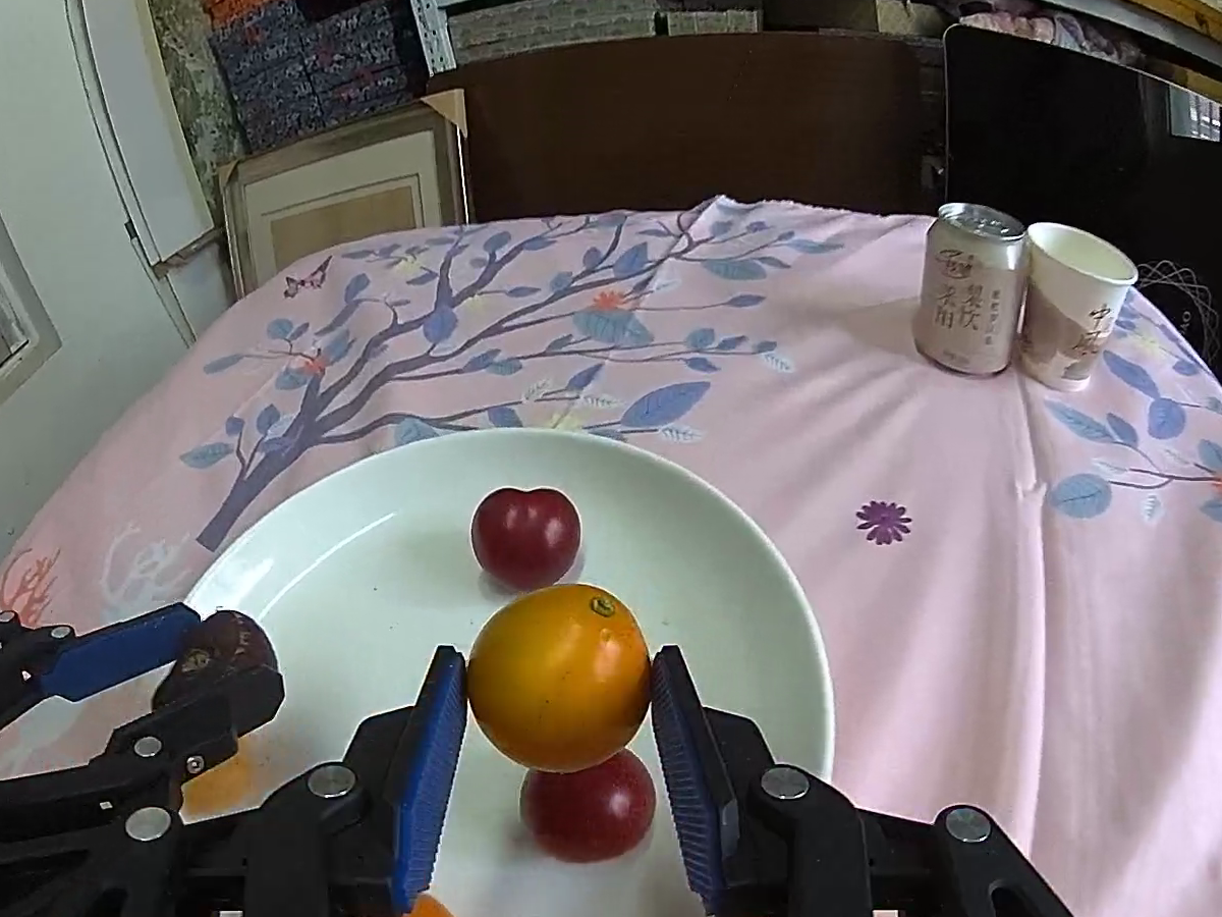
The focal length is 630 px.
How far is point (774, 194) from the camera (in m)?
0.952
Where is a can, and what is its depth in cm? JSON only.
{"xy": [971, 291], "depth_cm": 27.4}
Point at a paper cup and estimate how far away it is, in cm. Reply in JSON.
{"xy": [1078, 287], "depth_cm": 23.5}
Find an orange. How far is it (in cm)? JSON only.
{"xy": [558, 664], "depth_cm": 11.1}
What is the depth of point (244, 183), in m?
1.179
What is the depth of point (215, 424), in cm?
41.3
